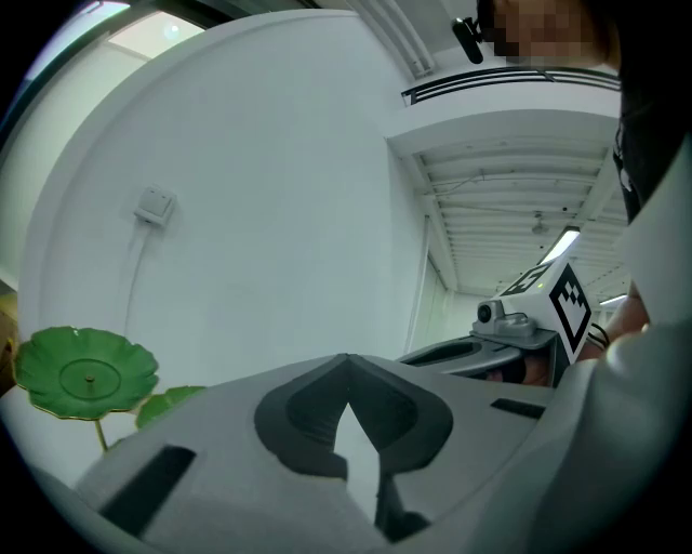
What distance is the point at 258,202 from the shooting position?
18.33 inches

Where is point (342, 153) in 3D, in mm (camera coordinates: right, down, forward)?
(-17, -618, 719)

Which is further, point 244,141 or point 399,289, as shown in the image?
point 399,289

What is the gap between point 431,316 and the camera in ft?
10.31

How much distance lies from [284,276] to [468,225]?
263.9cm

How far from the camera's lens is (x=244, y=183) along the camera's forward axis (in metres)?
0.42

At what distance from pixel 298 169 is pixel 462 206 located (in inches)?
83.31

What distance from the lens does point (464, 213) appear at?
186.2 centimetres

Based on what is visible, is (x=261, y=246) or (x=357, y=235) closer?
(x=261, y=246)

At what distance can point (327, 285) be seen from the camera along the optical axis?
2.332 ft

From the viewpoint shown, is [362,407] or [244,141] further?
[244,141]

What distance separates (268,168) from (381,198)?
2.466 ft

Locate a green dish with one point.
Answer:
[83, 372]

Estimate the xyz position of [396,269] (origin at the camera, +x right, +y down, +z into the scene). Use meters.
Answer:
(0.398, -0.035, 1.246)

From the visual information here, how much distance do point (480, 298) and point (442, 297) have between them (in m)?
1.45

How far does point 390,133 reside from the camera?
997 millimetres

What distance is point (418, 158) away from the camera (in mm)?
1286

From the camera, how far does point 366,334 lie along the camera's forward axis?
97.9 centimetres
